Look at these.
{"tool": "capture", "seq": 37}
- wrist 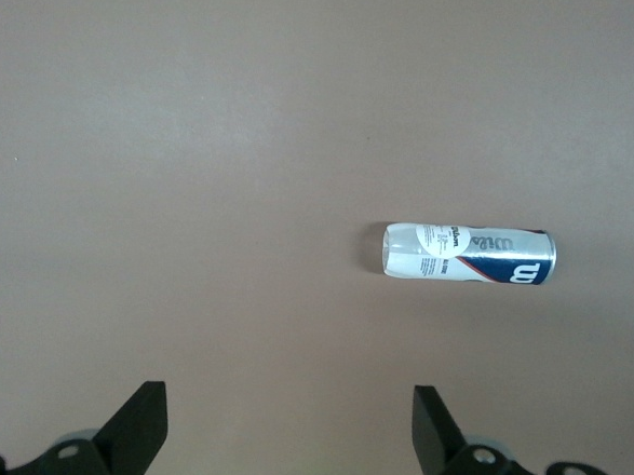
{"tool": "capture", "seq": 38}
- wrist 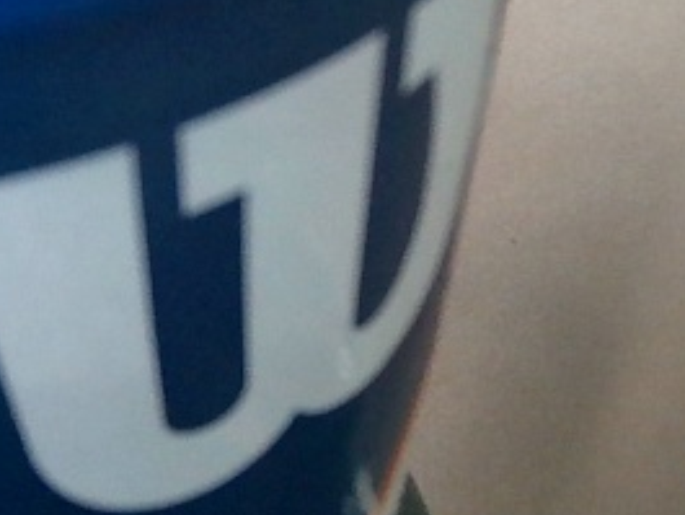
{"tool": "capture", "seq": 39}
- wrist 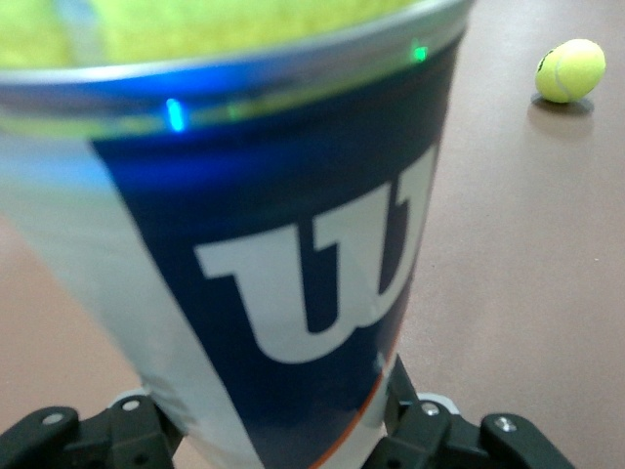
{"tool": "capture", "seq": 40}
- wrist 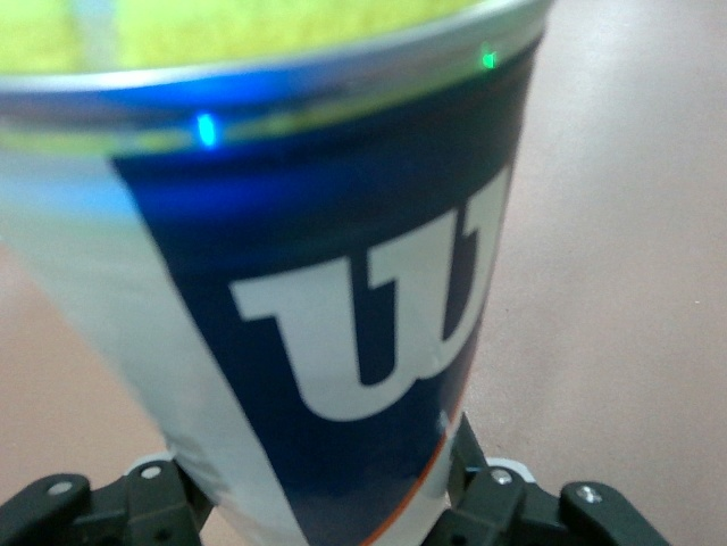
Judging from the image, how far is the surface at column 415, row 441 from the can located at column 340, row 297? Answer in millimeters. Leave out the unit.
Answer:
33
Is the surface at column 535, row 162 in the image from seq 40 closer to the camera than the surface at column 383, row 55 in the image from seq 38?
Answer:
No.
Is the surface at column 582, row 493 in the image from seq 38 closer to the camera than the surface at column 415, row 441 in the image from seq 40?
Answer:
No.
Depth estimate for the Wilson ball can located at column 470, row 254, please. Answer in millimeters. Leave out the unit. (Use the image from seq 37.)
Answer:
531
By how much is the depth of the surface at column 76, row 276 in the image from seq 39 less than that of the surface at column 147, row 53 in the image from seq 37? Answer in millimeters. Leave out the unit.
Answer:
503
